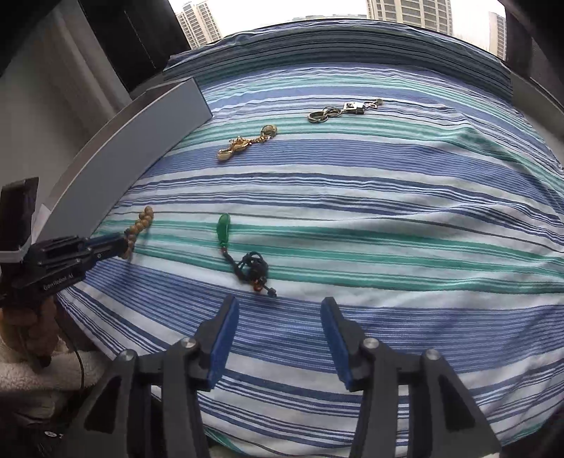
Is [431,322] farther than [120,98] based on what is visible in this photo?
No

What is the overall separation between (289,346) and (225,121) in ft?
1.195

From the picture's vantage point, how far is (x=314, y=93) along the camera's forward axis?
32.1 centimetres

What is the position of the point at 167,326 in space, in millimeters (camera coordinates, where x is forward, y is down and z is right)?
(169, 76, -103)

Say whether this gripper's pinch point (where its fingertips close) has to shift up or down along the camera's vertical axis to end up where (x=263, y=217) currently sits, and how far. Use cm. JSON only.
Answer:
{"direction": "up", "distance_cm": 6.1}

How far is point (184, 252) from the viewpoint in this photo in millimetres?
206

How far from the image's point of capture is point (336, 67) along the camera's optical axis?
0.389 meters

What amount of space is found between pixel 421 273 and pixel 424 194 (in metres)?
0.084

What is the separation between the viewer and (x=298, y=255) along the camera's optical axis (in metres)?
0.176

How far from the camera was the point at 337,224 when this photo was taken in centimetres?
18.1

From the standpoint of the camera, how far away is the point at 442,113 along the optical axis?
23.1 centimetres

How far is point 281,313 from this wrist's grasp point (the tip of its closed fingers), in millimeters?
31

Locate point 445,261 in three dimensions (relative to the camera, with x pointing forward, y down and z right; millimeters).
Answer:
(141, 15, 137)

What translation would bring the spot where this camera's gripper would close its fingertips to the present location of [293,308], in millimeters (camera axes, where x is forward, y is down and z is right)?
(26, 12, 9)

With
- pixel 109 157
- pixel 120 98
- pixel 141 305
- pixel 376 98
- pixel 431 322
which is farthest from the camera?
pixel 120 98

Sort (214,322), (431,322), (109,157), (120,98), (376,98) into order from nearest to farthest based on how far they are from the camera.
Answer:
1. (214,322)
2. (431,322)
3. (109,157)
4. (376,98)
5. (120,98)

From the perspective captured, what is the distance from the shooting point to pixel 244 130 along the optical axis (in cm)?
29.8

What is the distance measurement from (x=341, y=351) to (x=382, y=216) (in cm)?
13.5

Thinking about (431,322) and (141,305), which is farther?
(141,305)

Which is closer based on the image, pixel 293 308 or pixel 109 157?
pixel 293 308

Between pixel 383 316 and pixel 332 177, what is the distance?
14.2cm

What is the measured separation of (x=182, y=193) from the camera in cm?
25.4

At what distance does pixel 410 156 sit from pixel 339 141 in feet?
0.288

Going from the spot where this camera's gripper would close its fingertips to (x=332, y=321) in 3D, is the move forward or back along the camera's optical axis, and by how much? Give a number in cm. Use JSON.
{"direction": "back", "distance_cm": 3.5}

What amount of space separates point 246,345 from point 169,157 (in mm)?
328

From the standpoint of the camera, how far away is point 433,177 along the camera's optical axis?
0.181m

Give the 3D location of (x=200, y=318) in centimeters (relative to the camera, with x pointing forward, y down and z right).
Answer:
(16.7, 6.4, -6.8)
